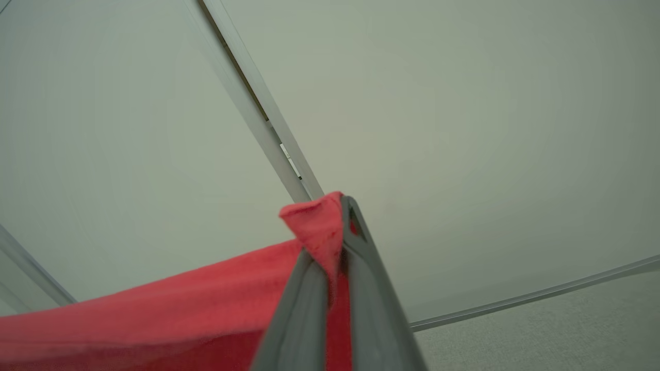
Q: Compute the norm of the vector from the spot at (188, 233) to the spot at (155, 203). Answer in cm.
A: Roughly 12.2 cm.
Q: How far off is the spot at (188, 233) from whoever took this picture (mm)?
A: Roughly 728 mm.
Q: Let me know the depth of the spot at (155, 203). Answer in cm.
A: Roughly 70.2 cm.
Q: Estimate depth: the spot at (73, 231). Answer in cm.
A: Roughly 79.3 cm.
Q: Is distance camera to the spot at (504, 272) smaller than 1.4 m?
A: Yes.
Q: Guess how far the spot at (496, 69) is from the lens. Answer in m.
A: Roughly 0.467 m.
